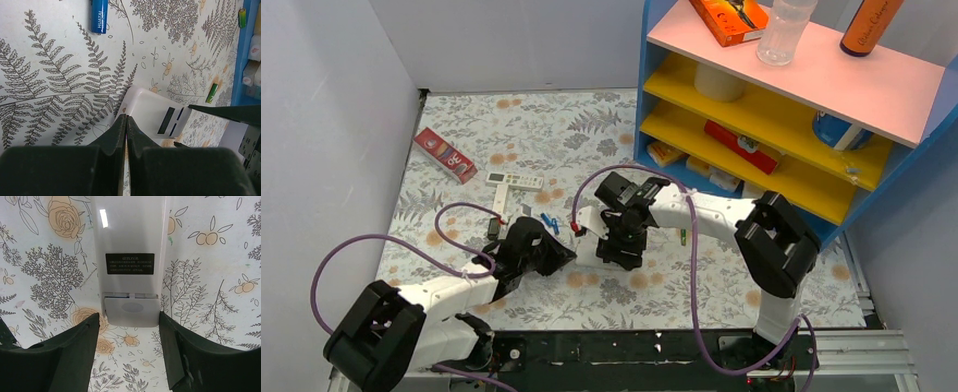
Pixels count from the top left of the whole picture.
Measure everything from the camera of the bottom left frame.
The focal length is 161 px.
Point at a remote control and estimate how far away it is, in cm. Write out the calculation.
Pixel: (129, 241)
Edges: (97, 261), (163, 261)
Size in the image = 163 − 97 = 66 px
Actual size ≈ 5.0 cm
Depth = focal length × actual size ÷ size in the image = 161 × 5.0 ÷ 66 = 12.2 cm
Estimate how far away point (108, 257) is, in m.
0.12
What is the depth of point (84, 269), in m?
0.15
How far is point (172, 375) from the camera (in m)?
0.10
